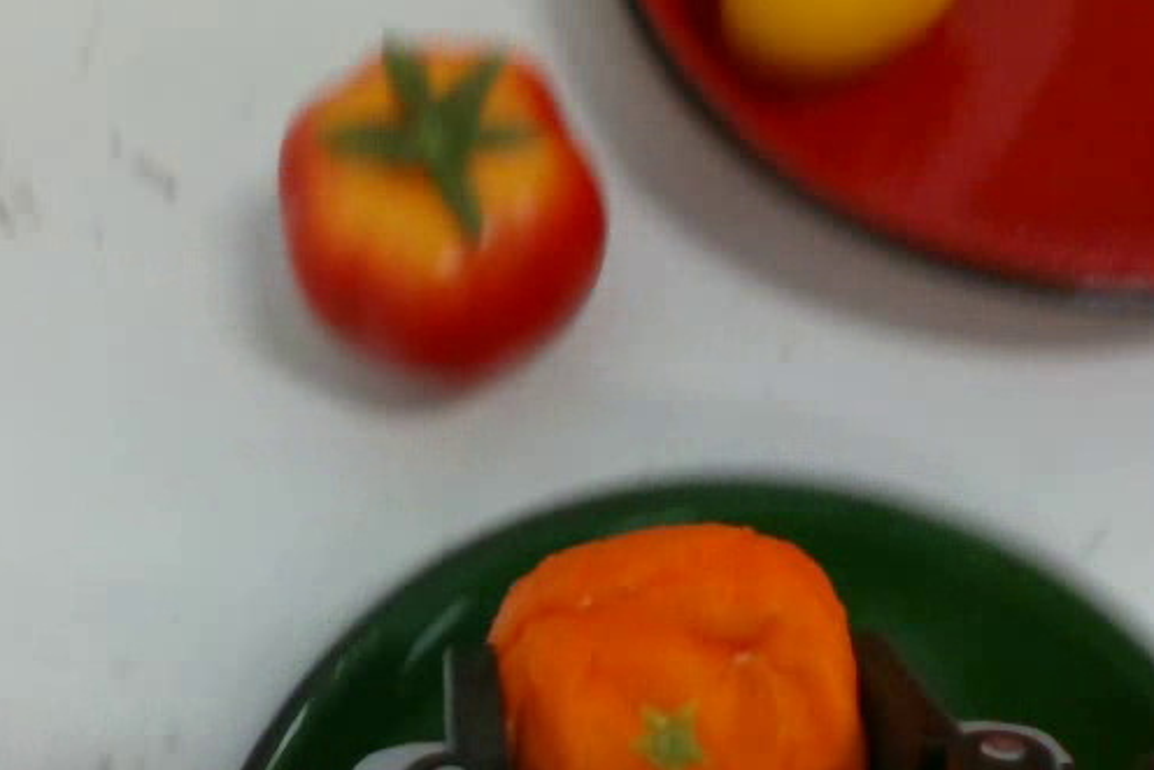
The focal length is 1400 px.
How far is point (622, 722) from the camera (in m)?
0.167
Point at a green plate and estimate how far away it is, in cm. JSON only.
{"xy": [1027, 619], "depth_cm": 28.0}
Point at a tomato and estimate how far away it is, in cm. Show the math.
Pixel: (436, 198)
Opposite edges: (359, 69), (518, 359)
Apparent size = √((518 - 359)² + (359 - 69)²) = 331 px
Actual size ≈ 6.9 cm
Distance from the camera = focal length × actual size / apparent size = 1400 × 6.9 / 331 = 29.2 cm
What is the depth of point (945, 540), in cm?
28.4
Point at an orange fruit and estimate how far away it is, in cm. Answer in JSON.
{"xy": [685, 713], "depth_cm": 16.7}
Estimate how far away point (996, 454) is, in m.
0.318
